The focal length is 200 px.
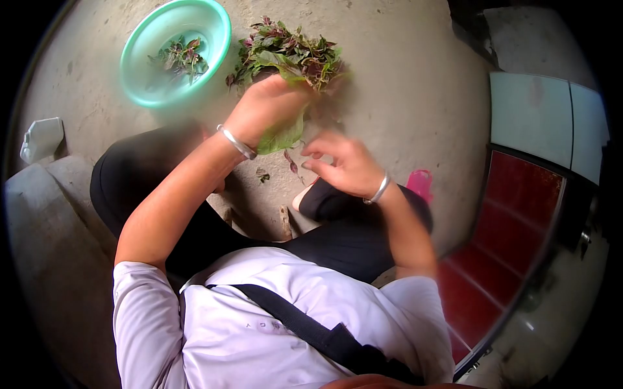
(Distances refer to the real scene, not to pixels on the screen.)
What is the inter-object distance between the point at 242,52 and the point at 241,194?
0.47m

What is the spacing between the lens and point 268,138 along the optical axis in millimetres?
205

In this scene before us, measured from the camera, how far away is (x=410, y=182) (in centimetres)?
83.2

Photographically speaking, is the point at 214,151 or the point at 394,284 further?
the point at 394,284

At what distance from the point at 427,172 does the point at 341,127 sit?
1.828ft

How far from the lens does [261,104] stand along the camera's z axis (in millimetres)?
190

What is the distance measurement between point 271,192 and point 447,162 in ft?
3.17

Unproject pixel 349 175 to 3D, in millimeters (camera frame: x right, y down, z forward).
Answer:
(50, -21, 251)

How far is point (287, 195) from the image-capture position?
2.281 ft

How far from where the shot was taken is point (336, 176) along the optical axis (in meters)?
0.26

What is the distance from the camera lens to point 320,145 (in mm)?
259

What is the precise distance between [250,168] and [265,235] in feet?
0.84

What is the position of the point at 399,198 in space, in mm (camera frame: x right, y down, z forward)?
(126, 9, 262)

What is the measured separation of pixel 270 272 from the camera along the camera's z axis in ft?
0.79

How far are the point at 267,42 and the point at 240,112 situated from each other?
0.37m

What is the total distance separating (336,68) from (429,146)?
2.075 ft

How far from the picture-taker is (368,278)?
0.43m

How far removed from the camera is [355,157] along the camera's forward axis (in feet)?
0.80

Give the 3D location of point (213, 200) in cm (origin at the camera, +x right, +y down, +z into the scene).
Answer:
(-32.9, 2.8, 62.4)
